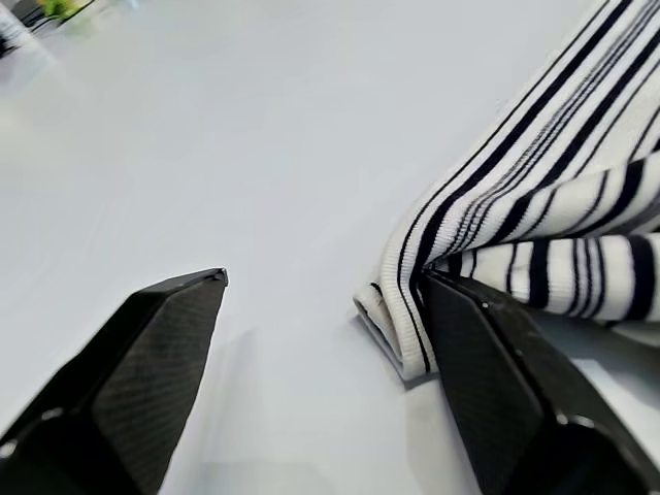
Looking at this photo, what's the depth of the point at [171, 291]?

71mm.

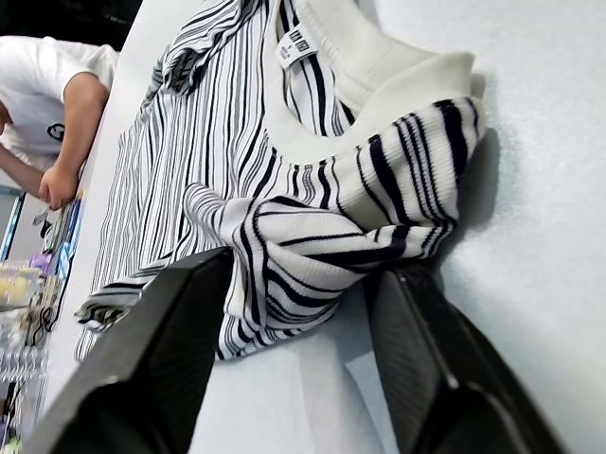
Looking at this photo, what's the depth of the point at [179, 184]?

237mm.

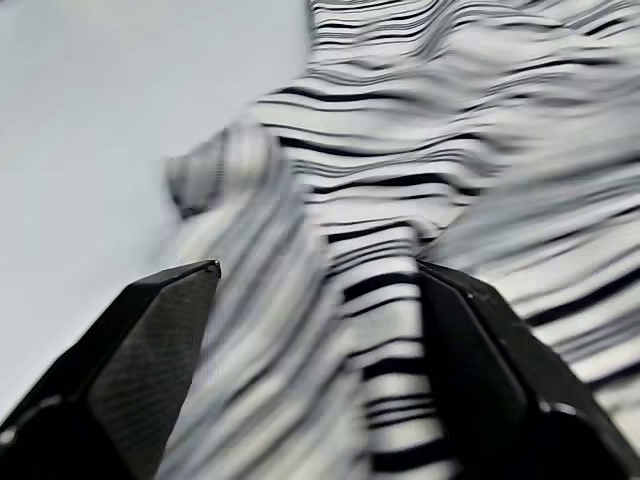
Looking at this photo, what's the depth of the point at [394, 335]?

81mm.

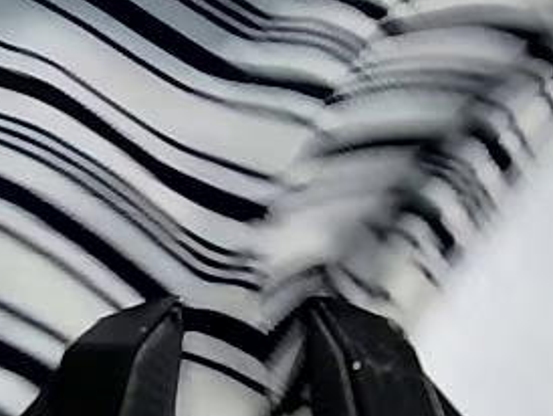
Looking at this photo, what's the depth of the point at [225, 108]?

124mm.

